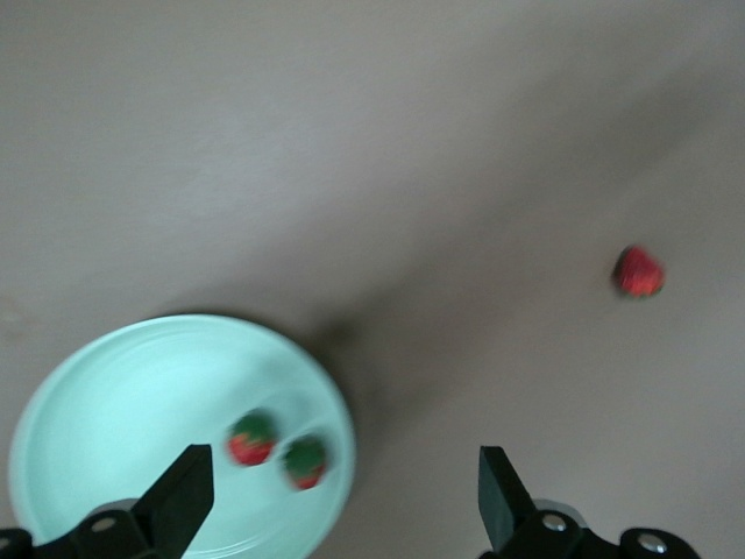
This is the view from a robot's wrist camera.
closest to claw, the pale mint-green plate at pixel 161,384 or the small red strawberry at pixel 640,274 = the pale mint-green plate
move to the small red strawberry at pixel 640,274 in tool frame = 20.8 cm to the right, then 5.5 cm up, then 17.6 cm forward
